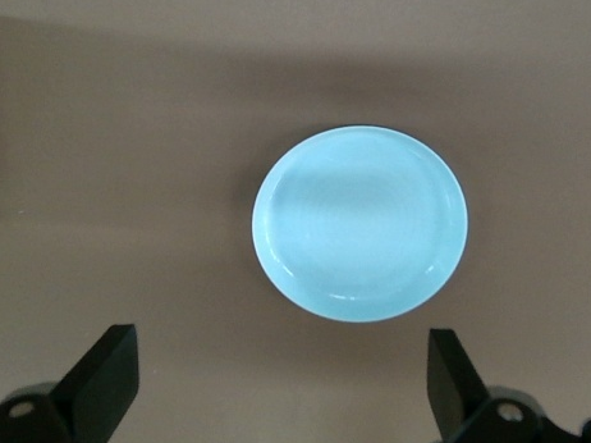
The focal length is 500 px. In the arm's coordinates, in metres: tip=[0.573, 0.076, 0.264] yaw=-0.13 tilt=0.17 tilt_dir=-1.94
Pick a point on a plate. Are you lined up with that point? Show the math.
Plate: pixel (361, 213)
Going straight down, the gripper lands at: (316, 145)
Error right in the image ≈ 0.039 m
Error up in the image ≈ -0.064 m
Image right, in the arm's axes = (cos(yaw), sin(yaw)) = (cos(-0.13), sin(-0.13)) = (0.992, -0.130)
Image up, in the arm's axes = (-sin(yaw), cos(yaw)) = (0.130, 0.992)
Move = error right * image right + error up * image up = 0.039 * (0.992, -0.130) + (-0.064) * (0.130, 0.992) = (0.030, -0.069) m
Goal = tip + move = (0.573, 0.076) + (0.030, -0.069) = (0.603, 0.007) m
Distance to move = sqrt(0.030^2 + (-0.069)^2) = 0.075 m
Lined up (within 0.02 m)? 0.075 >= 0.02, so no
